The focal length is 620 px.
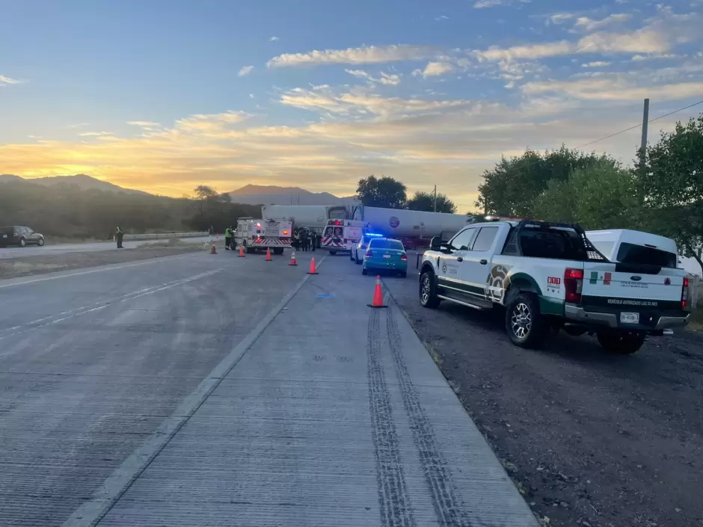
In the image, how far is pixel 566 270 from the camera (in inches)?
360

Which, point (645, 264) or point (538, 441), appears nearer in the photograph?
point (538, 441)

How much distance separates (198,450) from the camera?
5.00 m

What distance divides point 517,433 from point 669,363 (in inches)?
203

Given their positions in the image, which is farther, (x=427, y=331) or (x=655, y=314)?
(x=427, y=331)

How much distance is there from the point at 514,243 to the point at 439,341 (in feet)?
7.53

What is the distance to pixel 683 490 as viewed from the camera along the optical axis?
15.4 feet

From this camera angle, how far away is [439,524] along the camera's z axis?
3904 millimetres

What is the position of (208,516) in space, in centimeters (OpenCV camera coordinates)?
(-90, 158, 391)

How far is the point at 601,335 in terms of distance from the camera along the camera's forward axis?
10.7m

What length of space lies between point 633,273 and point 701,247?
9.57 metres

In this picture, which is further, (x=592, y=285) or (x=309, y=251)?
(x=309, y=251)

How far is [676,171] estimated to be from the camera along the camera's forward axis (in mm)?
16562

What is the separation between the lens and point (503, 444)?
5543mm

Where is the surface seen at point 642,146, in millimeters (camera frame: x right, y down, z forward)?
(10155, -4104, 21797)

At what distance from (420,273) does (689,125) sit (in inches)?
330

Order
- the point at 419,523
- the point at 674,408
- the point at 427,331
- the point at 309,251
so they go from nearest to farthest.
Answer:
the point at 419,523 < the point at 674,408 < the point at 427,331 < the point at 309,251

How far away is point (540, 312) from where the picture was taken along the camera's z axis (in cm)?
968

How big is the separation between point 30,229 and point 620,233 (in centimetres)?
4438

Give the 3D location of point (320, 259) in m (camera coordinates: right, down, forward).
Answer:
(-1.83, -0.22, 36.75)

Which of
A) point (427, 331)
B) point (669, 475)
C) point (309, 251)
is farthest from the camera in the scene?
point (309, 251)

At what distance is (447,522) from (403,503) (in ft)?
1.18

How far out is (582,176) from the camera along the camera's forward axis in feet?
98.1
